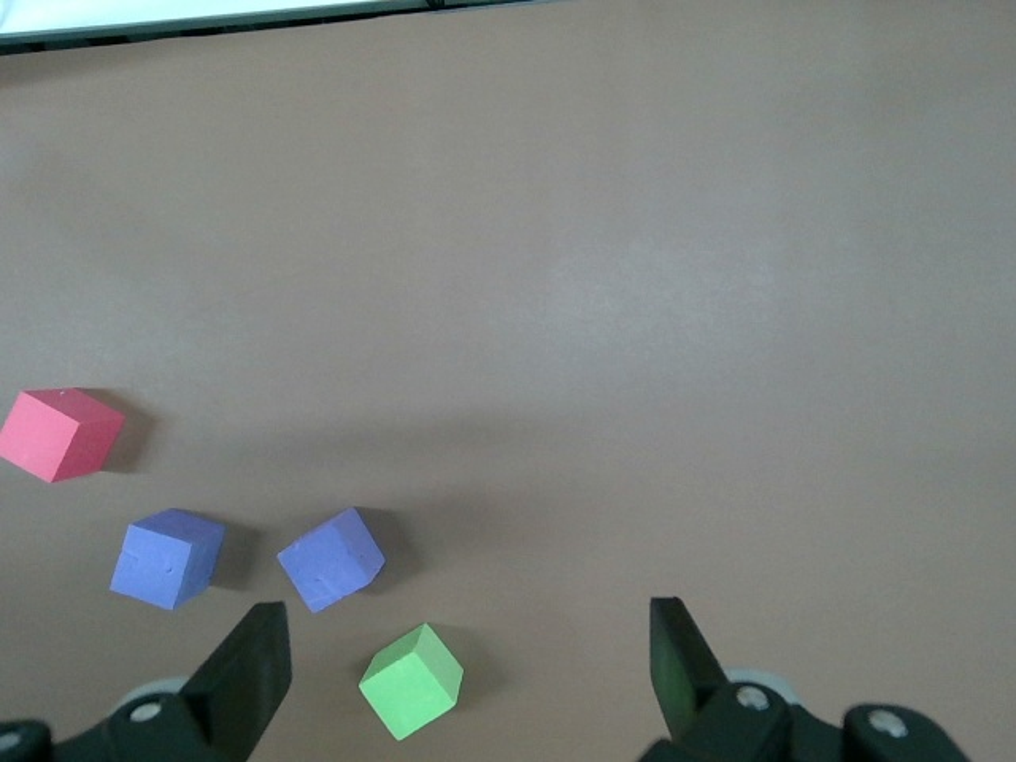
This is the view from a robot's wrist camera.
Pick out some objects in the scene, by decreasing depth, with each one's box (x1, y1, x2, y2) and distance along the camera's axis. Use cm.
blue cube: [111, 510, 225, 610], 52.2 cm
pink cube: [0, 389, 125, 483], 52.1 cm
blue cube: [278, 508, 384, 613], 51.4 cm
green cube: [360, 624, 464, 740], 51.4 cm

